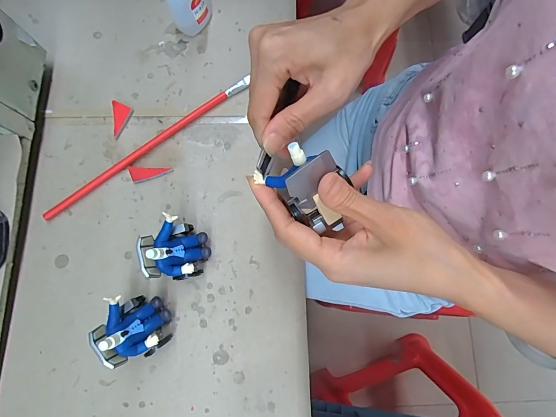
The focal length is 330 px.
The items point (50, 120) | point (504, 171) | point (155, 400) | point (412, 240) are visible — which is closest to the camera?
point (412, 240)

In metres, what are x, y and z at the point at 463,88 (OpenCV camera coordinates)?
(0.136, -0.088, 0.240)

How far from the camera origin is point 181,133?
334 millimetres

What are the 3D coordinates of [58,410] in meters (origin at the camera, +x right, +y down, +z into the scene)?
(-0.195, 0.180, 0.289)

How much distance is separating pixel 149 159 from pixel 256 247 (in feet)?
0.462

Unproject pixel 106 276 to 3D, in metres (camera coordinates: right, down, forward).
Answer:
(-0.164, 0.065, 0.312)

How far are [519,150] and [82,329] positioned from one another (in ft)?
1.247

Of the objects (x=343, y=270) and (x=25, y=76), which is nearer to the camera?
(x=343, y=270)

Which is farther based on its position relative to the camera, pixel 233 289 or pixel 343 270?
pixel 233 289

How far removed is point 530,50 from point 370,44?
0.293 feet

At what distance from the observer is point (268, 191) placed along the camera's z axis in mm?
220

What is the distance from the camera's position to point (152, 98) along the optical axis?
1.125 ft

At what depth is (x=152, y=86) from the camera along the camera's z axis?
0.346 metres

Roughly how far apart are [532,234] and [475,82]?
0.111 metres

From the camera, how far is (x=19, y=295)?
30.4 centimetres

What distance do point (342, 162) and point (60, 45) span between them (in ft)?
1.231

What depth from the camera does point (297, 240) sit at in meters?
0.207

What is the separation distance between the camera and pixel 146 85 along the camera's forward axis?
0.347 m

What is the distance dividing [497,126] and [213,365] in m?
0.297

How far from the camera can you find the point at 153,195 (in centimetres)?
32.5

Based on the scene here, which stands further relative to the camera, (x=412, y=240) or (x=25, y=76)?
(x=25, y=76)

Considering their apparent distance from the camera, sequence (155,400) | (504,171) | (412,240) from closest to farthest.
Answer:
(412,240) → (504,171) → (155,400)

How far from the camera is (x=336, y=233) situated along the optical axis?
24.4 cm
